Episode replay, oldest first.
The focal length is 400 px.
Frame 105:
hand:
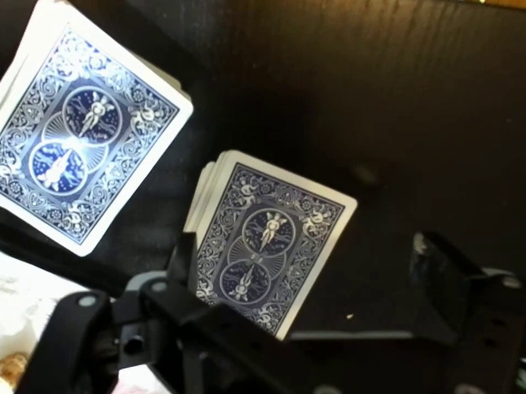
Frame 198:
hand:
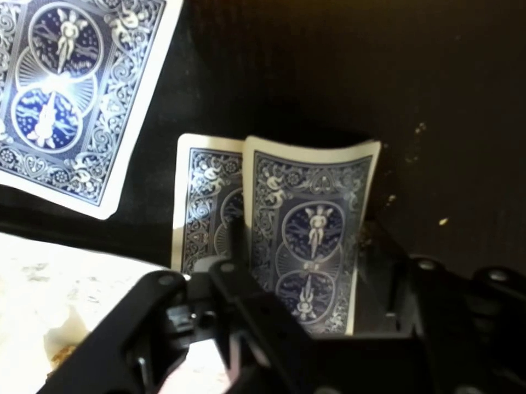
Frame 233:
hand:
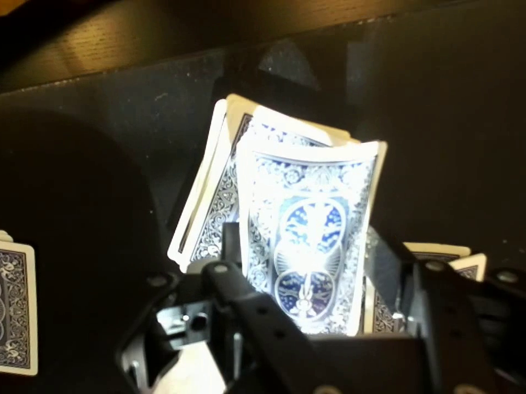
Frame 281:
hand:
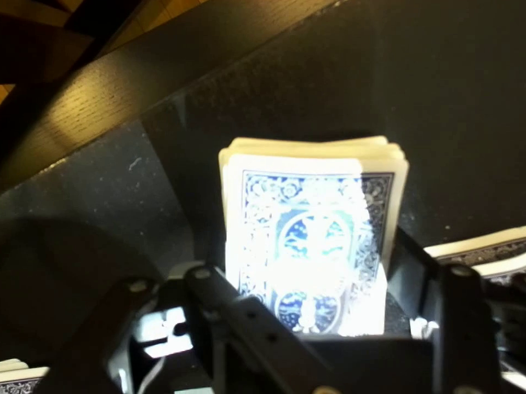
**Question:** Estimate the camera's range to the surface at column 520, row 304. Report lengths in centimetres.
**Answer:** Its depth is about 11.9cm.

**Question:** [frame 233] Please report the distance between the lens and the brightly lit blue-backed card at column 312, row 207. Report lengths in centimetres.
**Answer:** Approximately 15.4cm.

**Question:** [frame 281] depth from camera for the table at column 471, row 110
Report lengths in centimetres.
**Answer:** Somewhere near 15.4cm.

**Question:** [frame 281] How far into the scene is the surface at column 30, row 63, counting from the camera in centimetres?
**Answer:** It's about 52.8cm away.

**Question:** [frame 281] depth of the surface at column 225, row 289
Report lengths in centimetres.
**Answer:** It's 11.2cm away.

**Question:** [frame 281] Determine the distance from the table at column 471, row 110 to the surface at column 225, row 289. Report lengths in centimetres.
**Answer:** Best guess: 11.3cm.

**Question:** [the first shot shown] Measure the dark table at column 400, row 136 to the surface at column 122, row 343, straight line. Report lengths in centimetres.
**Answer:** roughly 13.9cm

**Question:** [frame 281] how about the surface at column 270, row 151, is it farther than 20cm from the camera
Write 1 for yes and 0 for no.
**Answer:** 0

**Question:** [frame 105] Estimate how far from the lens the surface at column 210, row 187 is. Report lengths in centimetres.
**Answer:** Its depth is about 18.2cm.

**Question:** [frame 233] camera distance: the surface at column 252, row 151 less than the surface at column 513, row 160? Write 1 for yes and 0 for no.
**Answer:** 1

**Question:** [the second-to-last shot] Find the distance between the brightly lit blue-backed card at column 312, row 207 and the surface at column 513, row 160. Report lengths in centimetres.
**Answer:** Looks like 11.0cm.

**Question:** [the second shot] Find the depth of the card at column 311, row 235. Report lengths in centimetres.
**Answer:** Close to 15.8cm.

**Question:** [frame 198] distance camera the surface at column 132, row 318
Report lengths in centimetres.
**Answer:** Its depth is about 9.7cm.

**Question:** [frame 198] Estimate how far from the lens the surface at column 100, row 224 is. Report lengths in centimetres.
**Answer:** About 16.4cm from the camera.

